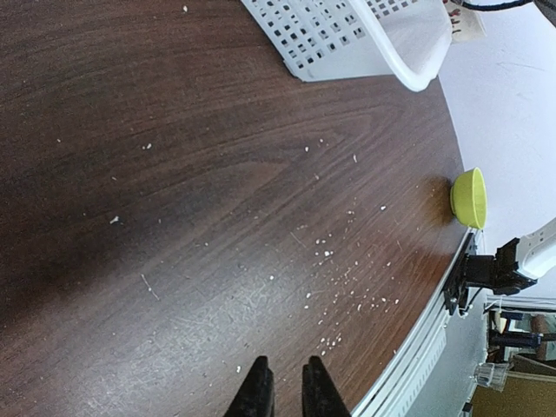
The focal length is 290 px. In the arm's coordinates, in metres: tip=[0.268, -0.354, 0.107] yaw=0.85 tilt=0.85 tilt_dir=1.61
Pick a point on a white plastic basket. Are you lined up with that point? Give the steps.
White plastic basket: at (327, 39)
Spot straight below the gripper: (187, 315)
Gap right in the image ≈ 0.056 m
Gap up in the image ≈ 0.181 m
Image right, in the arm's axes = (cos(yaw), sin(yaw)) = (cos(0.85), sin(0.85)) = (0.660, 0.751)
Image up, in the arm's axes = (-sin(yaw), cos(yaw)) = (-0.751, 0.660)
Move = gap right * image right + gap up * image up = 0.056 * (0.660, 0.751) + 0.181 * (-0.751, 0.660) = (-0.099, 0.162) m
Target = tip + move = (0.268, -0.354) + (-0.099, 0.162) = (0.169, -0.192) m
Length of the move = sqrt((-0.099)^2 + 0.162^2) = 0.190 m
Lined up (within 0.02 m)? 0.190 >= 0.02, so no
